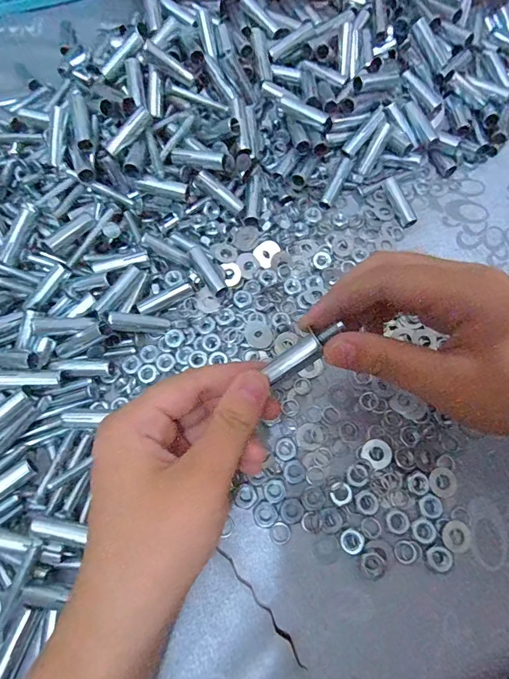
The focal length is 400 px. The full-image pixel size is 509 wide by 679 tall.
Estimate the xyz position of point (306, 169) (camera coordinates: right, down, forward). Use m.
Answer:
(0.040, -0.130, 0.306)

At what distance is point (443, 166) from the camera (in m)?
0.32

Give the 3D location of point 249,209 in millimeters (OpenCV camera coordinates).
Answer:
(-4, -96, 296)

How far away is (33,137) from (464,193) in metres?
0.33

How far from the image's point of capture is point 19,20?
42.5 centimetres

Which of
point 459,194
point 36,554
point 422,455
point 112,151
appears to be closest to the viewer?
point 36,554

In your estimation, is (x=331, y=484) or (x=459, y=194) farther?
(x=459, y=194)

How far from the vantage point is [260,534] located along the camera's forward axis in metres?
0.23

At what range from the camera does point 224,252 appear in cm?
28.8

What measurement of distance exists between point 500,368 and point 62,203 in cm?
28.1

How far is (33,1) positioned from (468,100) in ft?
1.48

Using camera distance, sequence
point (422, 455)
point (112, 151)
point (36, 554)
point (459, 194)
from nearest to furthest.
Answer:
point (36, 554) < point (422, 455) < point (112, 151) < point (459, 194)

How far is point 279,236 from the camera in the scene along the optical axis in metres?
0.29

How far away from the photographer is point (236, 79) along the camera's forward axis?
29.7 cm

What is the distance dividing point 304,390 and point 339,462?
0.05 m

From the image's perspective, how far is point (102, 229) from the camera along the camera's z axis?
28.7cm

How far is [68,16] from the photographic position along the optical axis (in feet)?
1.37

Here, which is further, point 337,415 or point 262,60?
point 262,60

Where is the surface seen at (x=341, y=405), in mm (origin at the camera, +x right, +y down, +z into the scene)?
(55, 42, 252)

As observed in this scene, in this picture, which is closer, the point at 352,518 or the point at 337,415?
the point at 352,518

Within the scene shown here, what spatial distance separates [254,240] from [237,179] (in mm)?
57

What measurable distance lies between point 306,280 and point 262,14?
223mm

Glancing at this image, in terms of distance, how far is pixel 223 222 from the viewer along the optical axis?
302 millimetres
